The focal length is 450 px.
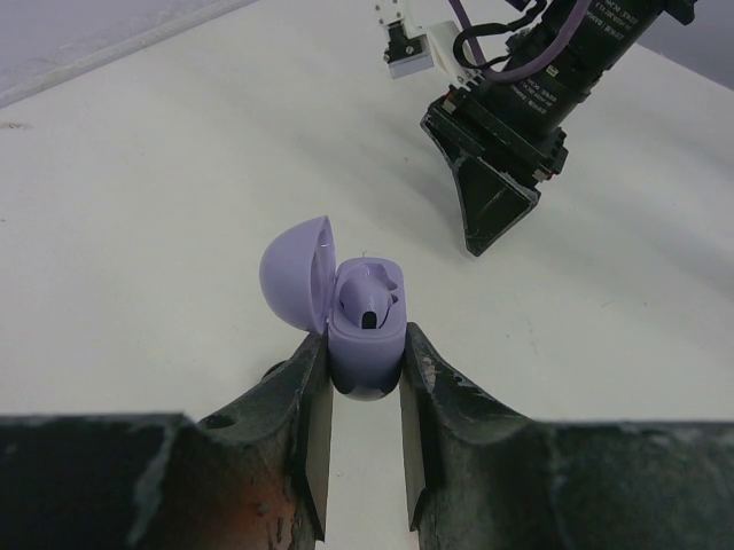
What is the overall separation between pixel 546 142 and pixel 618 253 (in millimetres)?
157

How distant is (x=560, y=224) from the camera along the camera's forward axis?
1.373ft

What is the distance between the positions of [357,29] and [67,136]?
1.176ft

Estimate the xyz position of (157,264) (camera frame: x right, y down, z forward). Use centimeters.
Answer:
(-18.1, -0.8, 37.3)

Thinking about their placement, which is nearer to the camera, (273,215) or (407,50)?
(407,50)

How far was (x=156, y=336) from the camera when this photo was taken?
340mm

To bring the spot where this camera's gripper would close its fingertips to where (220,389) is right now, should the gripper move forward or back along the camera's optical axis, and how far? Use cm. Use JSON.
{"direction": "forward", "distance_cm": 17.2}

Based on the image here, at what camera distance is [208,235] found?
1.282ft

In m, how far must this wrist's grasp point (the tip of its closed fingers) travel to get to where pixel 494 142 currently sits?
0.212

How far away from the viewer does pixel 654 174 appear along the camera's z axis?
45.9 cm

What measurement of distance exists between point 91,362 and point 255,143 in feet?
0.820

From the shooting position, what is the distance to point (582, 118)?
1.644 feet

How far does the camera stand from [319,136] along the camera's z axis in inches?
18.20

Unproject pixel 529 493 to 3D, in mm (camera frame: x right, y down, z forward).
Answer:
(14, 19, 39)

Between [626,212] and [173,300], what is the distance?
41.9 centimetres

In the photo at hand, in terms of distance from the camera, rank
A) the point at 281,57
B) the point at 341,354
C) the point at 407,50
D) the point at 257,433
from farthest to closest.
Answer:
the point at 281,57 → the point at 407,50 → the point at 341,354 → the point at 257,433

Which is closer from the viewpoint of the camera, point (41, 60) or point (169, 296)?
point (169, 296)

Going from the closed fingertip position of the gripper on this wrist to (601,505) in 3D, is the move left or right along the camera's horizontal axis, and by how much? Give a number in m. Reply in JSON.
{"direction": "right", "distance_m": 0.018}

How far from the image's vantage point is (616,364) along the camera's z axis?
1.140ft

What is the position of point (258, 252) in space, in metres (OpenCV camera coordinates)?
(-0.099, -0.018, 0.384)

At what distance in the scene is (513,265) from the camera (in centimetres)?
39.1

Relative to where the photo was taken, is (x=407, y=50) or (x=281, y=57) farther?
(x=281, y=57)

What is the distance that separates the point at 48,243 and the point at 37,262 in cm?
2.0

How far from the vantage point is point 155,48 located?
1.720 ft

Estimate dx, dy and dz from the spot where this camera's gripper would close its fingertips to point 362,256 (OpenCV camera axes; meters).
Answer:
(-0.007, -0.035, 0.239)

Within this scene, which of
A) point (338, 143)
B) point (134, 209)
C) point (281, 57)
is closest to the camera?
point (134, 209)

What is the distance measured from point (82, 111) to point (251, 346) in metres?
0.333
